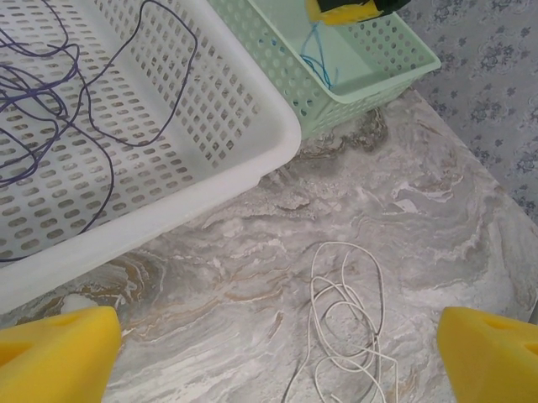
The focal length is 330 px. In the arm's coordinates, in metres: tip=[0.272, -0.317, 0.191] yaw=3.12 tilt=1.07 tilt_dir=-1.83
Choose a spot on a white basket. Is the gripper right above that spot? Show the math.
White basket: at (252, 159)
Spot straight below the gripper: (177, 377)
Offset right in the image: about 0.012 m
Offset up in the image: about 0.115 m
Image right, in the arm's axes = (cos(yaw), sin(yaw)) = (cos(3.12), sin(3.12)) = (-1.000, 0.022)
Image up, in the arm's axes = (-sin(yaw), cos(yaw)) = (-0.022, -1.000)
Move = offset right * image right + offset up * image up = 0.012 * (-1.000, 0.022) + 0.115 * (-0.022, -1.000) = (-0.015, -0.115) m
Goal = tip + move = (0.272, -0.317) + (-0.015, -0.115) = (0.257, -0.432) m
Distance to move = sqrt((-0.015)^2 + (-0.115)^2) = 0.116 m
Lined up (within 0.02 m)? 0.116 >= 0.02, so no
